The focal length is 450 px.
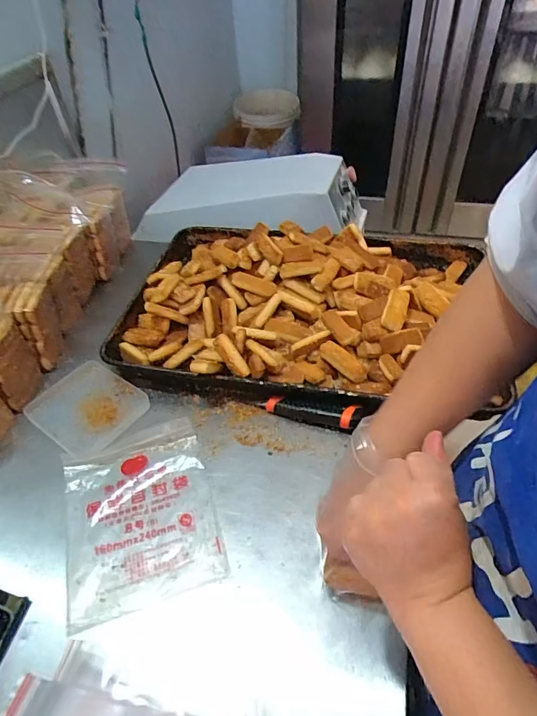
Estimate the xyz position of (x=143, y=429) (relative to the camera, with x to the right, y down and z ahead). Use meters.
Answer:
(-0.177, 0.101, 0.637)

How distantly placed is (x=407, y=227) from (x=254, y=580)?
1.803m

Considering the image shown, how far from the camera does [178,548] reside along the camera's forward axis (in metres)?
0.519

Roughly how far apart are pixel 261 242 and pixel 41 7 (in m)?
0.782

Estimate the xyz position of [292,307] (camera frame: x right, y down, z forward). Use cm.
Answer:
(4.1, -8.4, 75.4)

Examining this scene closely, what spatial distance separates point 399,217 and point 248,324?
1449mm

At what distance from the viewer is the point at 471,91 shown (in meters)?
1.722

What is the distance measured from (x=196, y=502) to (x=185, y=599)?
110 millimetres

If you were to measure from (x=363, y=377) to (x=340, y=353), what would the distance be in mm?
49

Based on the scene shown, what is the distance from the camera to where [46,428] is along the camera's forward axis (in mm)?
644

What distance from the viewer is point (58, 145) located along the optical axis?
1.061 metres

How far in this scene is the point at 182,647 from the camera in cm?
44.5

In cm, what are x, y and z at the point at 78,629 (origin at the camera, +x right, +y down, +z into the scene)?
(-19.7, 28.1, 46.7)

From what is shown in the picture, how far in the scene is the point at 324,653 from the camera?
446mm

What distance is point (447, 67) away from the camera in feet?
5.135

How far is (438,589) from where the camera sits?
0.298 m

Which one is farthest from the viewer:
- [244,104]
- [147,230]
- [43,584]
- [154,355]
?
[244,104]

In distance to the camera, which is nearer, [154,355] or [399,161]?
[154,355]

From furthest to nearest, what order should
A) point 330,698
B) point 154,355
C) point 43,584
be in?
point 154,355 > point 43,584 > point 330,698

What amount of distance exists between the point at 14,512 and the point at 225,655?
32.3 centimetres

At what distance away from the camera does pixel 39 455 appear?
619mm

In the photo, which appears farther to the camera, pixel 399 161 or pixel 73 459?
pixel 399 161

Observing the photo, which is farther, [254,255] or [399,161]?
[399,161]
